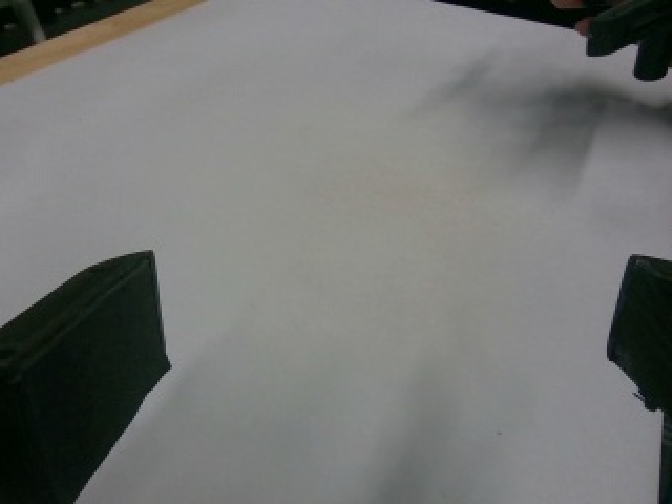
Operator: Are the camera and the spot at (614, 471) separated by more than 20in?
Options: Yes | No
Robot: No
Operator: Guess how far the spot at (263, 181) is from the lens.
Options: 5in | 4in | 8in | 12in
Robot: 12in
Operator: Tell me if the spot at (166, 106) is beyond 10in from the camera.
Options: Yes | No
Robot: Yes
